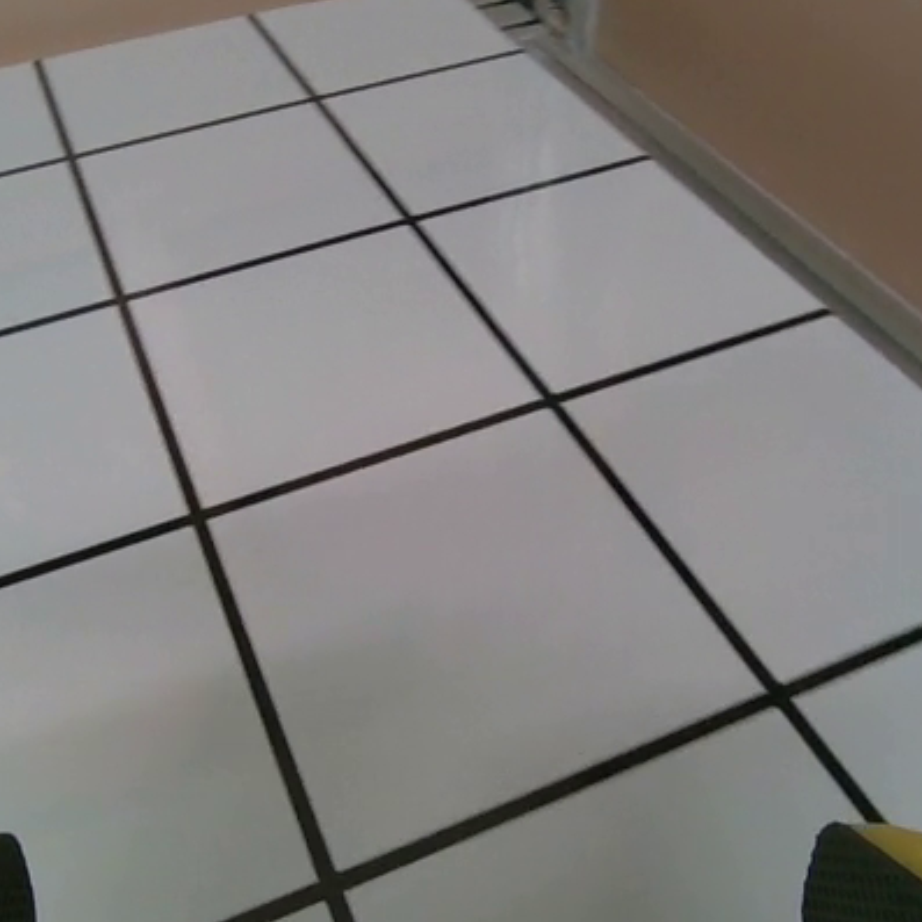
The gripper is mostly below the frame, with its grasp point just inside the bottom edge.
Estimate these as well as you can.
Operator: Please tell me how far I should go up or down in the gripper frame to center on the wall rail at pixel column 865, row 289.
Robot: Up 0.017 meters
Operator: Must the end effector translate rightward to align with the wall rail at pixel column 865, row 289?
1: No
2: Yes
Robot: 2
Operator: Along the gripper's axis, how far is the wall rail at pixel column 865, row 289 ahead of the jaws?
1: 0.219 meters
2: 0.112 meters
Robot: 1
